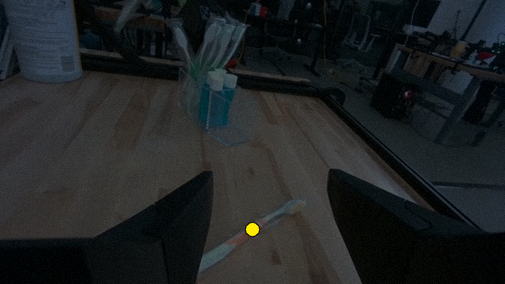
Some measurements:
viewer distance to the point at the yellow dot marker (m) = 0.285
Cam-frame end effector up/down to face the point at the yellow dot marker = down
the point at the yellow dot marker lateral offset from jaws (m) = left by 0.009
